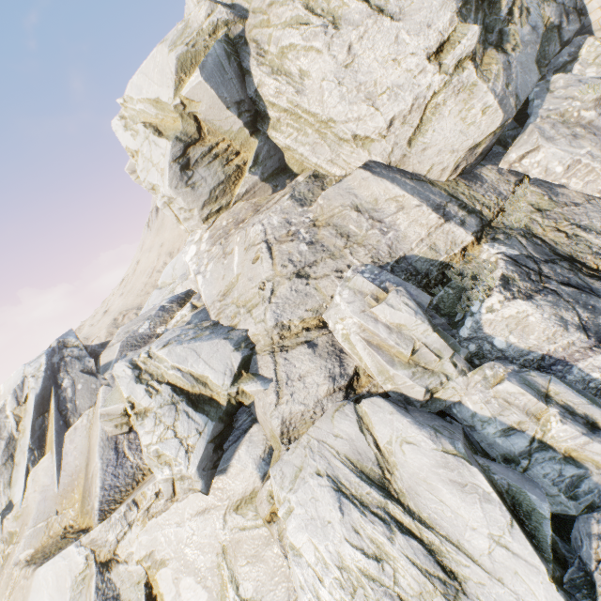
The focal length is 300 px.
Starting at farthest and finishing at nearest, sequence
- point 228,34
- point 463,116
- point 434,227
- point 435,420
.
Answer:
point 228,34 → point 463,116 → point 434,227 → point 435,420

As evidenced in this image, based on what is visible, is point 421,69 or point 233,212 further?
point 233,212

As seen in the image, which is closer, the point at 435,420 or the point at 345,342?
the point at 435,420

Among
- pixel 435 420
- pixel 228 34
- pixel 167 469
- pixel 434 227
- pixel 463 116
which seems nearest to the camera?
pixel 435 420

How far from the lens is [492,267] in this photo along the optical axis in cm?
868

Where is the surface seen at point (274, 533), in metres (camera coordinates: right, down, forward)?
(-0.65, 5.83, 7.51)

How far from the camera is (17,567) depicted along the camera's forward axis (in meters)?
9.55

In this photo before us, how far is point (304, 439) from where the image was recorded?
8148 mm

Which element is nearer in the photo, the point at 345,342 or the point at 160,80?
the point at 345,342

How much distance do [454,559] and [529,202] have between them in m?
10.9

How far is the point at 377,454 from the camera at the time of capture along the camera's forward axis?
707cm

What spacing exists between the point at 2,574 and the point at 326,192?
56.6ft

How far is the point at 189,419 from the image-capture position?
9.06 m

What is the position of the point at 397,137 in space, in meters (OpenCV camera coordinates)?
(3.79, -6.35, 11.71)

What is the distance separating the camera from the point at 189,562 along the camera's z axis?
7.82 m

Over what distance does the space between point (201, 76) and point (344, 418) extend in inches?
540

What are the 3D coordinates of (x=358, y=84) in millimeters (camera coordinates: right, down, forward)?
(2179, -8130, 11336)

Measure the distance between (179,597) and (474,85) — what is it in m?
17.5

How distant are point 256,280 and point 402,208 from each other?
590cm

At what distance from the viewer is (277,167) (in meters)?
14.5

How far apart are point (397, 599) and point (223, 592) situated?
14.9 ft

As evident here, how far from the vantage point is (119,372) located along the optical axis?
407 inches

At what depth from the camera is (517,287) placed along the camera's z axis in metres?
8.17
